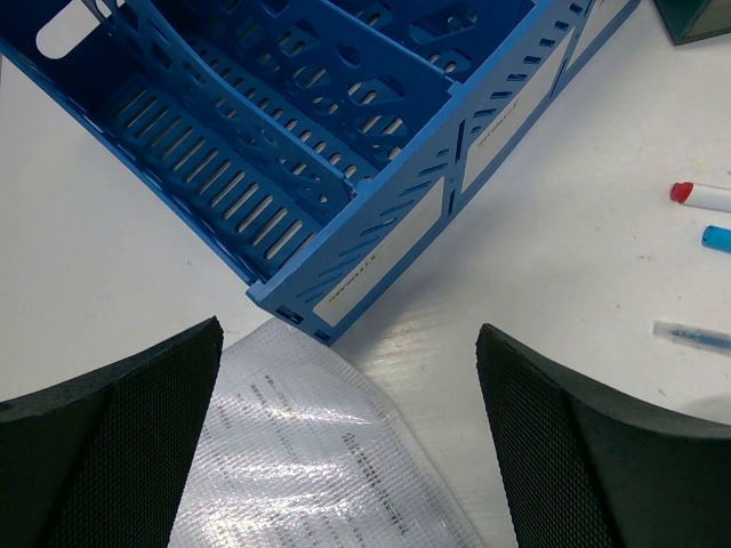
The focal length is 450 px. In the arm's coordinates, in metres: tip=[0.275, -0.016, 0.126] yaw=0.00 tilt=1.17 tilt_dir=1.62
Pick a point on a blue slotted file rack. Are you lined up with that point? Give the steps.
Blue slotted file rack: at (318, 134)
Where the gripper would land if lowered straight down: (382, 365)
Error right in the image: about -0.042 m
Error up in the image: about 0.154 m
Image right, in the arm's axes = (cos(yaw), sin(yaw)) = (cos(0.00), sin(0.00)) = (1.000, 0.000)
Image up, in the arm's axes = (-sin(yaw), cos(yaw)) = (0.000, 1.000)
Move = error right * image right + error up * image up = -0.042 * (1.000, 0.000) + 0.154 * (0.000, 1.000) = (-0.042, 0.154) m
Target = tip + move = (0.275, -0.016) + (-0.042, 0.154) = (0.233, 0.138) m
Length of the move = sqrt((-0.042)^2 + 0.154^2) = 0.160 m
Lined up (within 0.02 m)? 0.160 >= 0.02, so no
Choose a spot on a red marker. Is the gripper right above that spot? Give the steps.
Red marker: at (693, 194)
Where the gripper would land if lowered straight down: (382, 365)
Error right in the image: about 0.186 m
Error up in the image: about 0.098 m
Image right, in the arm's axes = (cos(yaw), sin(yaw)) = (cos(0.00), sin(0.00)) = (1.000, 0.000)
Image up, in the arm's axes = (-sin(yaw), cos(yaw)) = (0.000, 1.000)
Move = error right * image right + error up * image up = 0.186 * (1.000, 0.000) + 0.098 * (0.000, 1.000) = (0.186, 0.098) m
Target = tip + move = (0.275, -0.016) + (0.186, 0.098) = (0.461, 0.082) m
Length of the move = sqrt(0.186^2 + 0.098^2) = 0.210 m
Lined up (within 0.02 m)? 0.210 >= 0.02, so no
